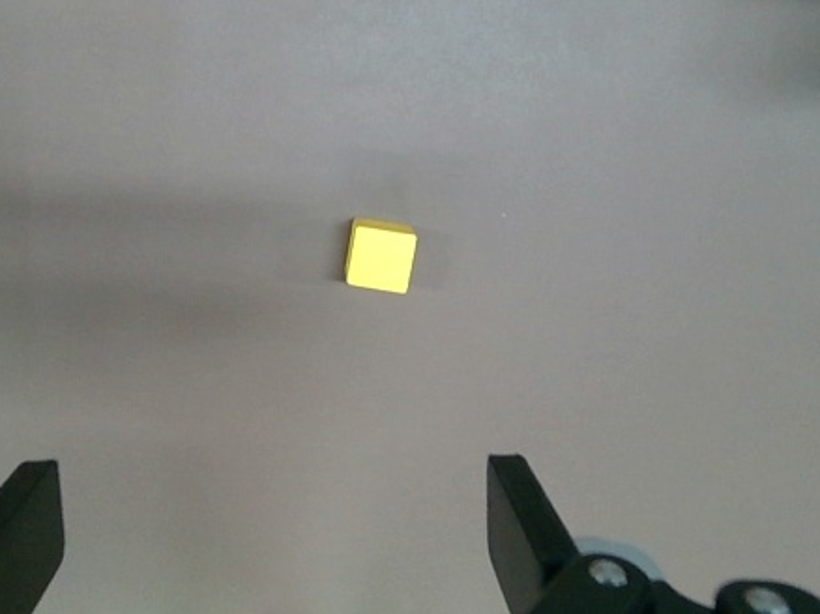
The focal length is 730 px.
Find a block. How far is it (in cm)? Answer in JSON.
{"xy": [382, 257], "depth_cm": 58.6}
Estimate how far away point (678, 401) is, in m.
0.649
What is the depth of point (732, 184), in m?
0.619
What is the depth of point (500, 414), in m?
0.652
